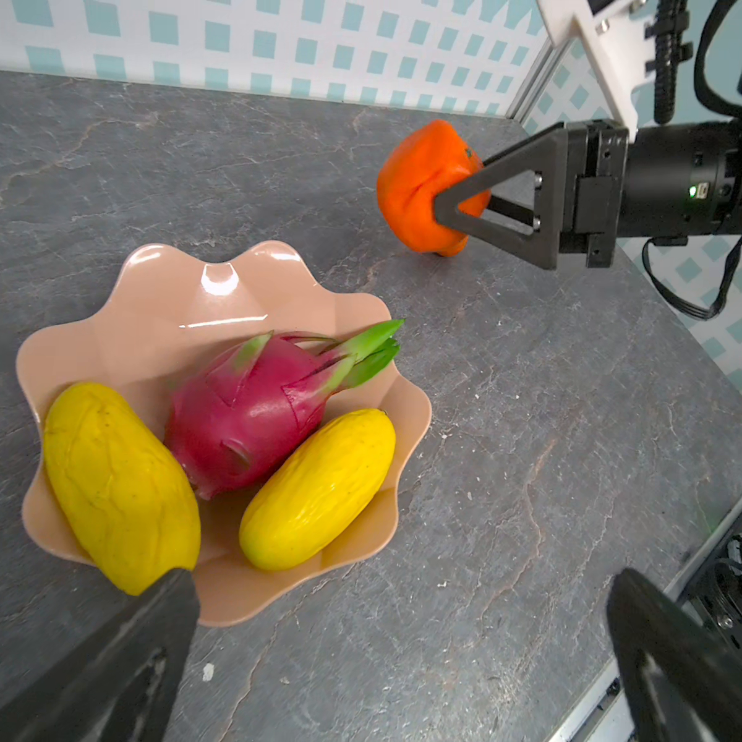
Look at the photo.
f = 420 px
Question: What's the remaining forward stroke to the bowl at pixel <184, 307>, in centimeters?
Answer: 24.2 centimeters

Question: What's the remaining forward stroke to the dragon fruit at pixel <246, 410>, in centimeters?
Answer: 14.5 centimeters

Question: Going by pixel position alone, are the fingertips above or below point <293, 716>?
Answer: above

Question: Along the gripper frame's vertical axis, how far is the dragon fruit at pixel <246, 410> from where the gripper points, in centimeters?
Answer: down: 4.7 centimeters

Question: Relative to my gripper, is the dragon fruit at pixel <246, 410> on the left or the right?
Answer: left

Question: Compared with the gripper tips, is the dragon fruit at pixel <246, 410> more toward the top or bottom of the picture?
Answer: top

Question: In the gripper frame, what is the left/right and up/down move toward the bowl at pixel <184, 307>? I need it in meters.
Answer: left: 0.162 meters / down: 0.023 meters

